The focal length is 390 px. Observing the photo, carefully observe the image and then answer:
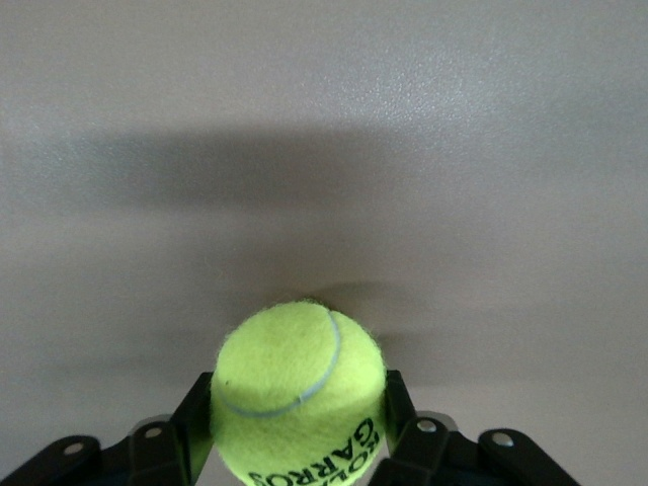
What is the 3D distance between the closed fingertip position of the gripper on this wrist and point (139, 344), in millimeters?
75

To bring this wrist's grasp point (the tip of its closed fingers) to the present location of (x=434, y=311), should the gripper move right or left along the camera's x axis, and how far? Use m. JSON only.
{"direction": "right", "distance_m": 0.057}

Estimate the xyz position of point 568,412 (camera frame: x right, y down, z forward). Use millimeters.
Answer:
(111, 77, 177)

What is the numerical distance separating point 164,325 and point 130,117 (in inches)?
3.43

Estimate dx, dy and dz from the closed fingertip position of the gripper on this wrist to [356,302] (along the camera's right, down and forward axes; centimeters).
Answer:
(2.4, -3.5, 0.2)

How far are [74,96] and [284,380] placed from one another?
0.131 meters

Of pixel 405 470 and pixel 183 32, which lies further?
pixel 183 32

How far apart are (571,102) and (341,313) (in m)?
0.116

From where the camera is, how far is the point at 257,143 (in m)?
0.150

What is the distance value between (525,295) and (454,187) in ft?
0.184

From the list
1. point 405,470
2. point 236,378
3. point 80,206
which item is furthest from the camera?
point 80,206

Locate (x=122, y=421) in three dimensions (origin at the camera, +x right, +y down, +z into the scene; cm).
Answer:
(-9.8, 8.5, 18.6)

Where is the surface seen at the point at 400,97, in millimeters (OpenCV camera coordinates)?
(27, -54, 144)

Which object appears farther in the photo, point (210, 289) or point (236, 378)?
point (210, 289)

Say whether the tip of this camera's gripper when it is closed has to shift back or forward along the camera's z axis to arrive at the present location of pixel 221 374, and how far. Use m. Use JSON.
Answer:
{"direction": "back", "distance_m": 0.032}

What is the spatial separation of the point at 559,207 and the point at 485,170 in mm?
34

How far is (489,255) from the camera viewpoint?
159 mm

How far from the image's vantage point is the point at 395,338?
17.0 cm

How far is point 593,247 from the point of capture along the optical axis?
15.7 centimetres

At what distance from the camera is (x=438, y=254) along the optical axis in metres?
0.159

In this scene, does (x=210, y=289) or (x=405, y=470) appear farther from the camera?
(x=210, y=289)

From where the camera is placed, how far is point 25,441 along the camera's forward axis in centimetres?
19.0

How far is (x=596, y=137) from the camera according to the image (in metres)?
0.146

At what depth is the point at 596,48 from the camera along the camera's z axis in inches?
5.43

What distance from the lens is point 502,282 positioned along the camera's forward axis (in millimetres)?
162

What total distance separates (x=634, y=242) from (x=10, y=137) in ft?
0.822

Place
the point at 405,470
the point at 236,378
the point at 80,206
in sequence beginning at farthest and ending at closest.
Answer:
the point at 80,206, the point at 236,378, the point at 405,470
